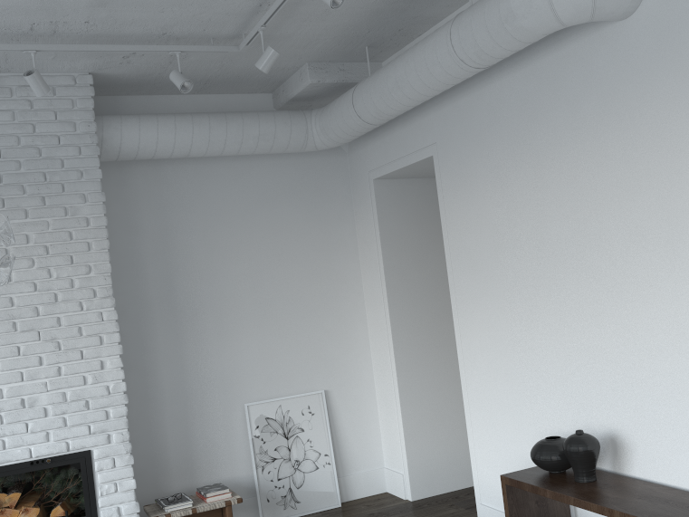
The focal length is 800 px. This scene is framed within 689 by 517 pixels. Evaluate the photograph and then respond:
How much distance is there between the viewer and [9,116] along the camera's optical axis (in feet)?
16.3

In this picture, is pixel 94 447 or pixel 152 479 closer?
pixel 94 447

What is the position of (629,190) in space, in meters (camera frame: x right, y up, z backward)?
(1.29, 0.31, -3.63)

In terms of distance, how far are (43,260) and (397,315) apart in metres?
2.55

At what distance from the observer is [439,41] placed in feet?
13.7

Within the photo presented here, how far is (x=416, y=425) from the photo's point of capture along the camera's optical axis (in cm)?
609

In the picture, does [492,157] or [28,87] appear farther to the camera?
[28,87]

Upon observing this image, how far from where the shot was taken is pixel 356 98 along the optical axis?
5182mm

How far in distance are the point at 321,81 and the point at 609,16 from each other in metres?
2.47

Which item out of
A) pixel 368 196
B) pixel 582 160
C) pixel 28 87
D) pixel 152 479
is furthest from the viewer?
pixel 368 196

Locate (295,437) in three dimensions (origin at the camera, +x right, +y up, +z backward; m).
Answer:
(-0.37, -1.35, -6.07)

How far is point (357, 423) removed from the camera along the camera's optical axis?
633 centimetres

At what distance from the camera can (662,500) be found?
132 inches

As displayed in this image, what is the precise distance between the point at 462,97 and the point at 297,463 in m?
2.99

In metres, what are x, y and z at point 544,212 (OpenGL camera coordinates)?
(1.05, 0.24, -4.21)

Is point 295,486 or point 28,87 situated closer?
point 28,87

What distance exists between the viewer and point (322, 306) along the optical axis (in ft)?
20.7

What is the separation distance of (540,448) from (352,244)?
283 cm

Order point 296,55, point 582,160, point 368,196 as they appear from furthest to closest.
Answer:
point 368,196 → point 296,55 → point 582,160

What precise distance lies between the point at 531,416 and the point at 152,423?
2724 millimetres

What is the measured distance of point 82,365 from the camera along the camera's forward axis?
16.5ft

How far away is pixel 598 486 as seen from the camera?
3.66 metres

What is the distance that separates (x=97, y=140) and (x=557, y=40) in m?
2.91
